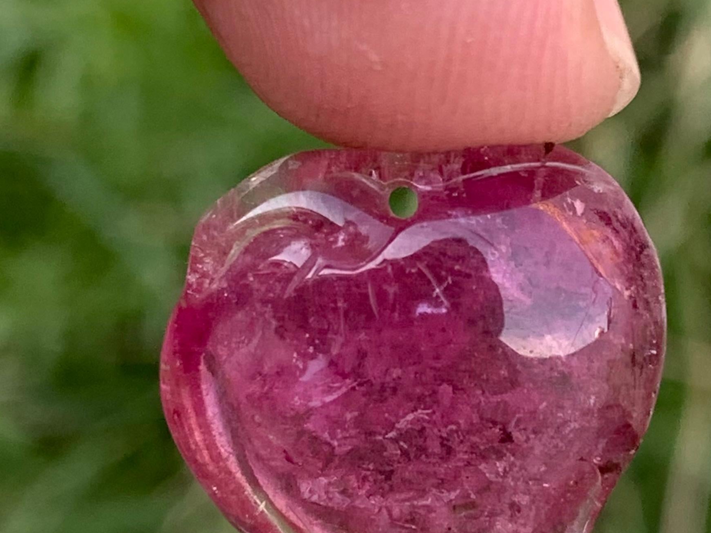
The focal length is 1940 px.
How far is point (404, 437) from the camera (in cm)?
7.9
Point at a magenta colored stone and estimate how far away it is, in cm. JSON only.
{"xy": [419, 375], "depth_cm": 7.8}
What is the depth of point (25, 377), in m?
0.112
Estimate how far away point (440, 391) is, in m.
0.078
